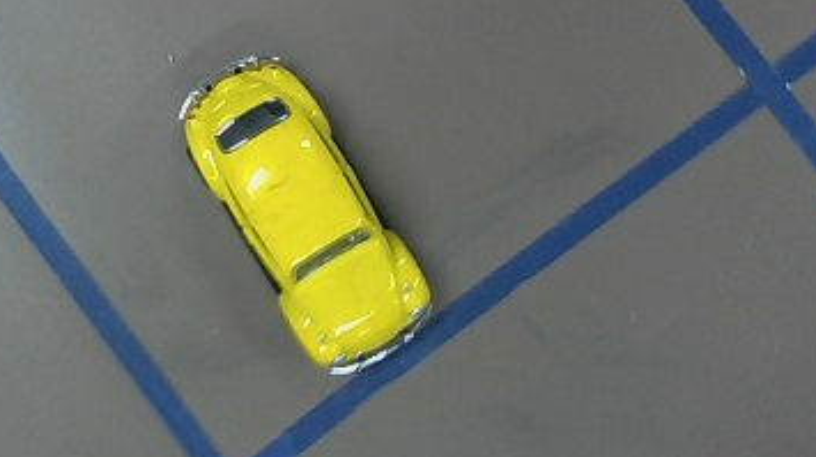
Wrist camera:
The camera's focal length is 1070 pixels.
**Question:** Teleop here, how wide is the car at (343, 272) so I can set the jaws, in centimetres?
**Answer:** 4.0

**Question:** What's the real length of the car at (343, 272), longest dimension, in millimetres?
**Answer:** 107

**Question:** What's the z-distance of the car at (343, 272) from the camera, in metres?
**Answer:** 0.336

